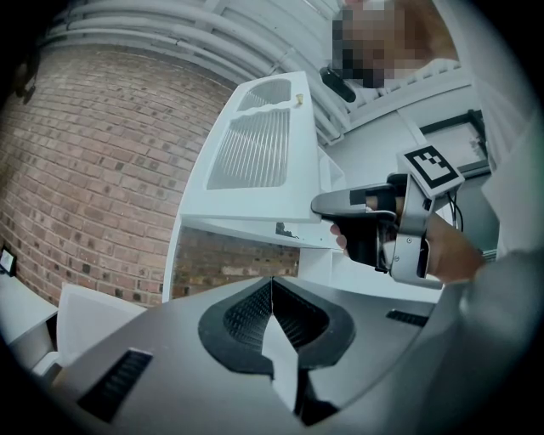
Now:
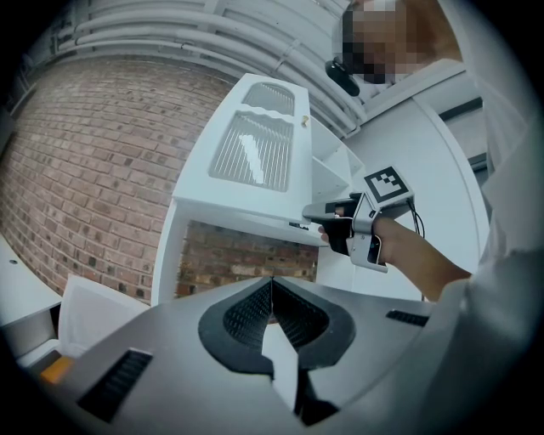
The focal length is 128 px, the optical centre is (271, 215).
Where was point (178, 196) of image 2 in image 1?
[183, 213]
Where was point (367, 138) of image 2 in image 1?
[349, 147]
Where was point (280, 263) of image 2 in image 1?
[266, 263]
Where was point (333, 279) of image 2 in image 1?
[314, 276]
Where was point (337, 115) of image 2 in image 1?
[322, 122]
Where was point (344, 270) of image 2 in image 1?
[323, 268]
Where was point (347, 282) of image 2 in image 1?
[325, 279]
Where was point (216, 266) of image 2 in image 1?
[208, 268]
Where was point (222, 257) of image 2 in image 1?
[213, 259]
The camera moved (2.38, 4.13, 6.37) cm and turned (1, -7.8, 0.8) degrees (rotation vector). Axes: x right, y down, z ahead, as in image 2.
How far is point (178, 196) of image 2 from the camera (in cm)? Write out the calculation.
In image 1: (183, 213)
Lens distortion: too large to triangulate
Depth ≈ 22.6 cm
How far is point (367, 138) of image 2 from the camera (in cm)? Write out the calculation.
In image 1: (349, 147)
Lens distortion: too large to triangulate
Depth ≈ 112.9 cm
